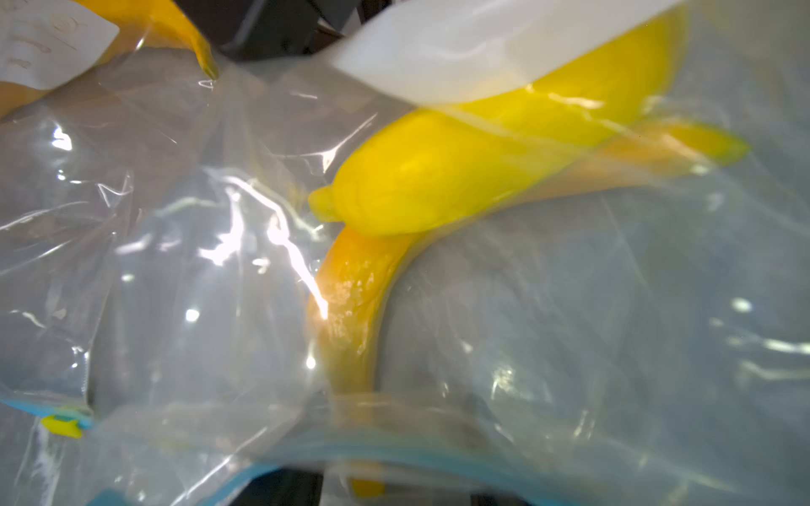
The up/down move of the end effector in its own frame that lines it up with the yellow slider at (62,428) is 0.026 meters down.
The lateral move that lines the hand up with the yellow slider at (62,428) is 0.137 meters to the left.
